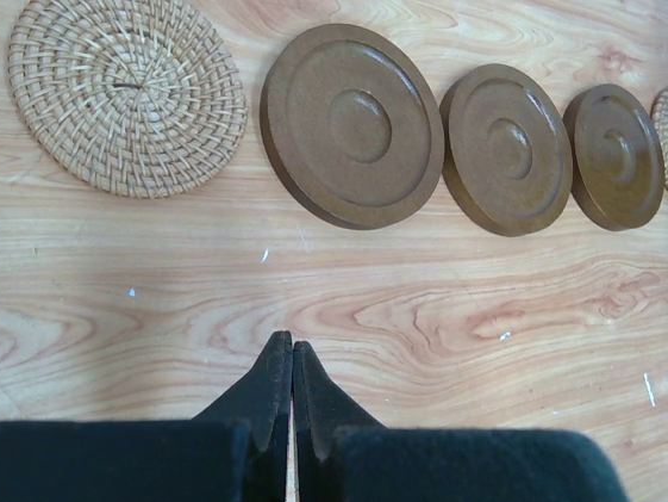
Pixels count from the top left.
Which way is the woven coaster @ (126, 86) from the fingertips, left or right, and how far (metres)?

0.075 metres to the left.

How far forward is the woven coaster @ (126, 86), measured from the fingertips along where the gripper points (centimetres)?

11.4 centimetres.

